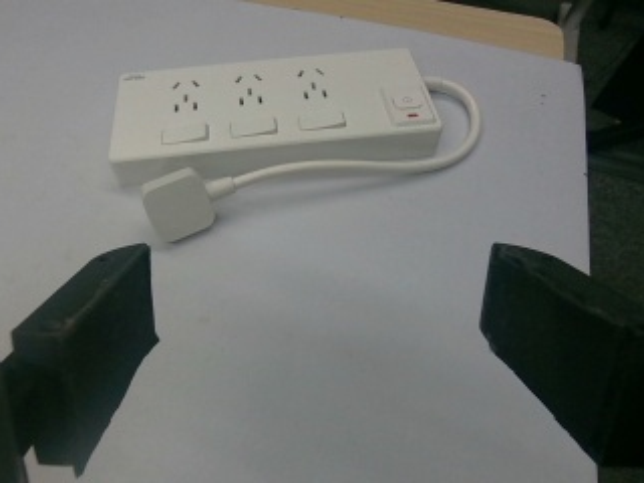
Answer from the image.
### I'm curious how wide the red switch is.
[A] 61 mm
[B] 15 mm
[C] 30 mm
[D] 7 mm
[C]

